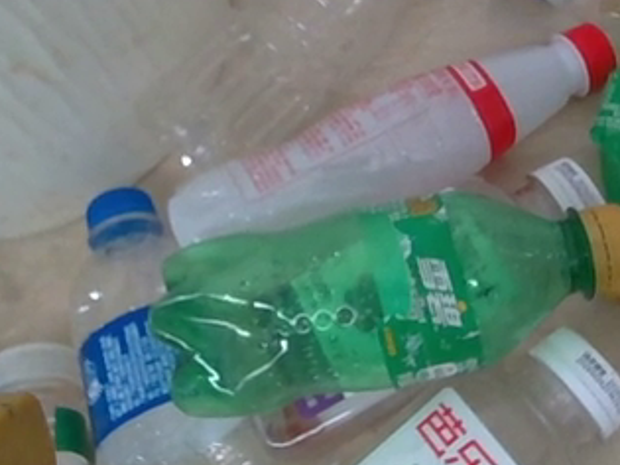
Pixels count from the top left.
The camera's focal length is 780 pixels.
[request] camera to the surface at (372, 107) distance pls
[reply] around 31.8 cm
[request] distance from the surface at (587, 349) to the surface at (199, 328)?
[reply] around 13.2 cm
[request] camera to the surface at (28, 46) distance pls
[reply] around 31.1 cm
[request] Which sits in front relative to the camera, the surface at (587, 349) or the surface at (559, 18)?
[reply] the surface at (587, 349)
[request] What is the depth value of the surface at (199, 328)?
[reply] around 25.8 cm
[request] Is the surface at (168, 105) nearer than 60 cm to the camera or not? True or false?
[reply] true
[request] Please tell me the depth of the surface at (363, 2) as seen from the camera.
[reply] around 36.5 cm
